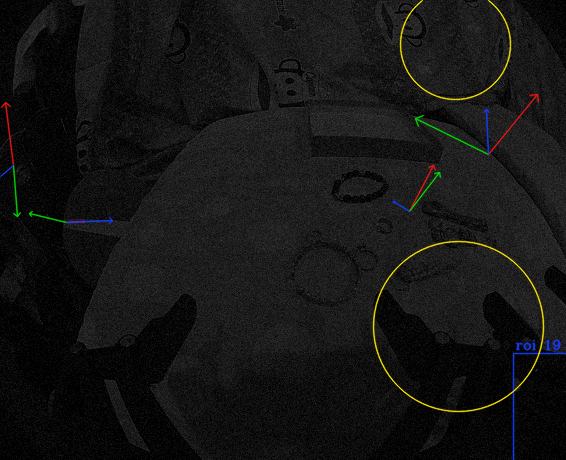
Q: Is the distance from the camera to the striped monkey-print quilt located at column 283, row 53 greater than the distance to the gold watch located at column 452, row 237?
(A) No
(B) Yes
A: B
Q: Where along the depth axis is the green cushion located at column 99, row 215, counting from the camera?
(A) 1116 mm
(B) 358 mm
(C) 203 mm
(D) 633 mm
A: B
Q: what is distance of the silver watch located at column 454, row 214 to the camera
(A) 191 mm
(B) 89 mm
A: A
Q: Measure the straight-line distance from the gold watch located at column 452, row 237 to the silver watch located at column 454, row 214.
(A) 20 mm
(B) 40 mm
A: B
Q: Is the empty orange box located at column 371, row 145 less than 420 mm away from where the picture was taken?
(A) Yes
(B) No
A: A
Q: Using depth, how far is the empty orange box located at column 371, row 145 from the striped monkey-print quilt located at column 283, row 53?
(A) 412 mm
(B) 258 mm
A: A
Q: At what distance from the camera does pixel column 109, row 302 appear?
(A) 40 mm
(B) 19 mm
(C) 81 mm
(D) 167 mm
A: D
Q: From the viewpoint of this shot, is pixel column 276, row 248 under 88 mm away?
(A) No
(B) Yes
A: A
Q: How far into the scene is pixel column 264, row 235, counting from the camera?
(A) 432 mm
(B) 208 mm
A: B
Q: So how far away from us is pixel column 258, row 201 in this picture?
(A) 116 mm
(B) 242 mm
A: B
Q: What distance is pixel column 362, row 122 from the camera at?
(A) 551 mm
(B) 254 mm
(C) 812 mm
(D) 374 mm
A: D
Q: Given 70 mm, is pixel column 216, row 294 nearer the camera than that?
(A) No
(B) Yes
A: A
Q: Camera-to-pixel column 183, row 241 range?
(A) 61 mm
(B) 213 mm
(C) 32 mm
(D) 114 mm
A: B
